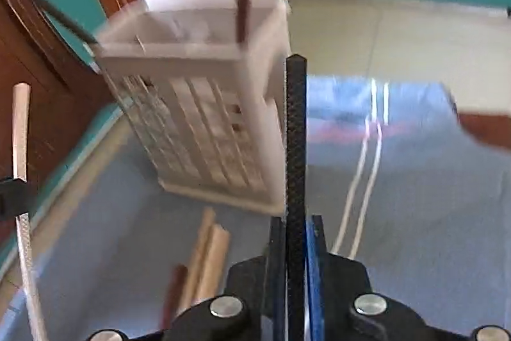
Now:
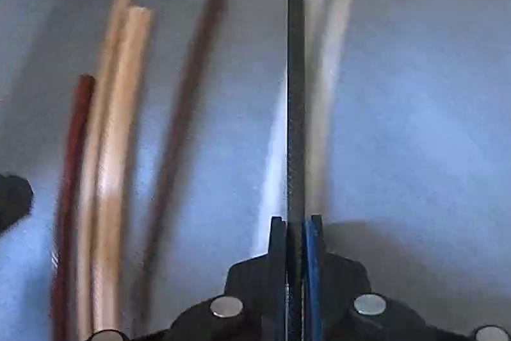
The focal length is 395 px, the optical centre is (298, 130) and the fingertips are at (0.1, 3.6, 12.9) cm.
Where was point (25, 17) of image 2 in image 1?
[130, 196]
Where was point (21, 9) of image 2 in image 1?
[127, 187]
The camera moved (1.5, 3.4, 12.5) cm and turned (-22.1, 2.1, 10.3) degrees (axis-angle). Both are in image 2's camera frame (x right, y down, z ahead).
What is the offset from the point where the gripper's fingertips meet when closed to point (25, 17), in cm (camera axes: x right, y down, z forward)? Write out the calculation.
In image 1: (130, 196)
Lens distortion: too large to triangulate
Estimated depth ≈ 21.7 cm
Right of the camera ≈ -18.9 cm
Down from the camera ≈ -7.8 cm
Offset = (right, down, depth) - fingertips = (-18.9, -7.8, 21.7) - (0.1, 3.6, 12.9) = (-19.0, -11.4, 8.8) cm
Between the fingers? no
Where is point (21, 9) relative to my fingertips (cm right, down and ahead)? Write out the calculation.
In image 1: (127, 187)
Lens distortion: too large to triangulate
Estimated depth ≈ 22.0 cm
Right of the camera ≈ -19.7 cm
Down from the camera ≈ -8.6 cm
Offset = (right, down, depth) - fingertips = (-19.7, -8.6, 22.0) - (0.1, 3.6, 12.9) = (-19.8, -12.2, 9.1) cm
Between the fingers? no
